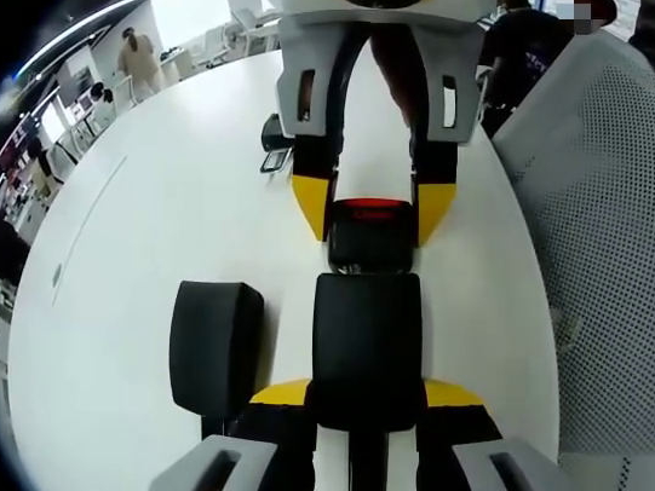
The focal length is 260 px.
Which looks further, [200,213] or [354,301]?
[200,213]

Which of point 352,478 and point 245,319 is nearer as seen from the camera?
point 352,478

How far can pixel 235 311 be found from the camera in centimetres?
12.3

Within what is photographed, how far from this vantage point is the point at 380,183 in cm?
19.5

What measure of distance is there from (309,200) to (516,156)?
21.5cm

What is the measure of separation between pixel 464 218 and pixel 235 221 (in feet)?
0.571

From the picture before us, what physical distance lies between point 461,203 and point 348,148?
0.113m

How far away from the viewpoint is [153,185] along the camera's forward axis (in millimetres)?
248

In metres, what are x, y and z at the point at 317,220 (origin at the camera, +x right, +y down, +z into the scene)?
(-0.006, -0.016, 0.161)

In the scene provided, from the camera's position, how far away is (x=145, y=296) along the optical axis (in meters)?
0.170

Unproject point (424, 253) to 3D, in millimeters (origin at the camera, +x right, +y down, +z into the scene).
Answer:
(62, 5, 158)

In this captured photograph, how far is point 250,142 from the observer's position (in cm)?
25.4

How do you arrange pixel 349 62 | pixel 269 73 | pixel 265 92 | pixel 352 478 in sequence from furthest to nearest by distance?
pixel 269 73
pixel 265 92
pixel 349 62
pixel 352 478

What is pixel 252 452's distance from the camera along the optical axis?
0.050 m

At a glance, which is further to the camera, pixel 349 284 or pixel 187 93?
pixel 187 93

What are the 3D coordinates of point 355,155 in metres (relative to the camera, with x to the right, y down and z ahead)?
(0.023, -0.080, 0.217)

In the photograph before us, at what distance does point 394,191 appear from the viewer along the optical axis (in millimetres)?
189

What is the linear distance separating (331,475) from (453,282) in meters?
0.136

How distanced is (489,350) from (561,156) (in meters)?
0.177

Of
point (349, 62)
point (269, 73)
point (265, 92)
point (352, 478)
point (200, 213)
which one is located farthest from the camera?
point (269, 73)

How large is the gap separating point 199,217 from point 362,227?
14.4cm

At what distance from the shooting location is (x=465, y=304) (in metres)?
0.136

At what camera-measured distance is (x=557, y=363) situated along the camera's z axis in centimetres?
10.2
